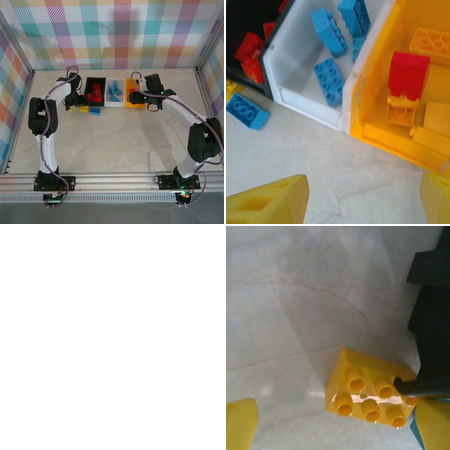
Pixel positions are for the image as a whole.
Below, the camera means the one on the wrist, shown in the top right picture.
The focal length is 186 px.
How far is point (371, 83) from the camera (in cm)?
19.0
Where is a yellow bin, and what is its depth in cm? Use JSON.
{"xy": [381, 134], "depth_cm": 19.8}
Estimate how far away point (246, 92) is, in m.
0.31
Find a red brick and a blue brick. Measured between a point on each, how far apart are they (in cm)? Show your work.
Red brick: at (410, 73), depth ~ 16.2 cm
Blue brick: at (246, 111), depth ~ 27.6 cm
Gap across the image ~ 21.7 cm
Depth gap = 27.6 - 16.2 = 11.4 cm
Distance = sqrt(gap across the image**2 + depth gap**2) = sqrt(21.7**2 + 11.4**2) = 24.5 cm
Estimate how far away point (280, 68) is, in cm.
22.8
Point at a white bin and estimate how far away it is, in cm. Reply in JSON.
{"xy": [314, 113], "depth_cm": 23.0}
